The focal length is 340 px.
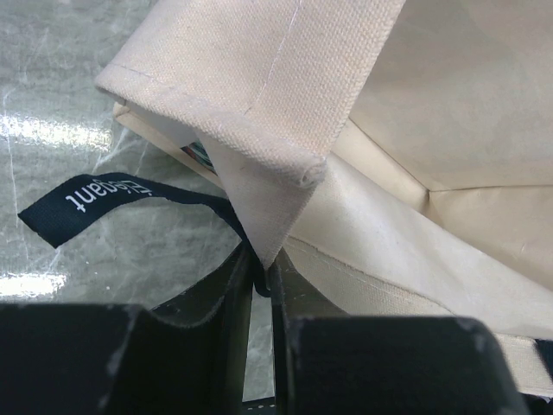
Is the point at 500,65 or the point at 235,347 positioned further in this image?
the point at 500,65

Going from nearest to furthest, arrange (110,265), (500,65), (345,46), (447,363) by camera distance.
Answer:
(447,363) → (345,46) → (500,65) → (110,265)

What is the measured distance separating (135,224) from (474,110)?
29.8 cm

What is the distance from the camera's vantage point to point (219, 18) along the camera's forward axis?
0.305 feet

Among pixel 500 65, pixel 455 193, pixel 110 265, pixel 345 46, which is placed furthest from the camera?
pixel 455 193

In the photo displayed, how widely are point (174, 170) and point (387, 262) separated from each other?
0.693 ft

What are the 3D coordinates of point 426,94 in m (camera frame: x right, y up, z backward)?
(0.132, 0.100, -0.293)

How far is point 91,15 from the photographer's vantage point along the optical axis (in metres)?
0.261

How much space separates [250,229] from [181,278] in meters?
0.208

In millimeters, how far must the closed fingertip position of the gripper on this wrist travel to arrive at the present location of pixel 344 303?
42

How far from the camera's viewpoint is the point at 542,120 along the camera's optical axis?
254 millimetres

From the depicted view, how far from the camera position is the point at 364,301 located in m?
0.139

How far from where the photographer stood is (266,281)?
5.19 inches

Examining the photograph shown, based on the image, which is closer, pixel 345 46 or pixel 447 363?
pixel 447 363

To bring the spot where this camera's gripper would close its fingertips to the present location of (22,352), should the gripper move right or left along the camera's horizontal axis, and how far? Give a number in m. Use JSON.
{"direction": "left", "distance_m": 0.018}

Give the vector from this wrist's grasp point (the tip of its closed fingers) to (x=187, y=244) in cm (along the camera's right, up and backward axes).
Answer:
(-7.2, -1.3, -15.1)

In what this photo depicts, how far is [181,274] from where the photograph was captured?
299mm

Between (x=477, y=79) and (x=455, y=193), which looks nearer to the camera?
(x=477, y=79)

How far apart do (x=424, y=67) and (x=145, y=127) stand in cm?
23.1

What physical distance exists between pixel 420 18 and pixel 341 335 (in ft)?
0.824

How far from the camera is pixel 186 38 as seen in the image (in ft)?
0.310

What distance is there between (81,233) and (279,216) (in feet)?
0.743

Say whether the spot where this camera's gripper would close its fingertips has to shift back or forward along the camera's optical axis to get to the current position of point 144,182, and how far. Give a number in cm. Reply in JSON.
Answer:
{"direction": "forward", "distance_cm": 13.2}

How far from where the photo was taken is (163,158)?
0.946 feet

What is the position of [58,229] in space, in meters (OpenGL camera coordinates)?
(-0.167, -0.015, -0.258)

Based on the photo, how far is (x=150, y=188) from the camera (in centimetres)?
28.4

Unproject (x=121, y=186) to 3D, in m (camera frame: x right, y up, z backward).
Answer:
(-0.125, 0.019, -0.274)
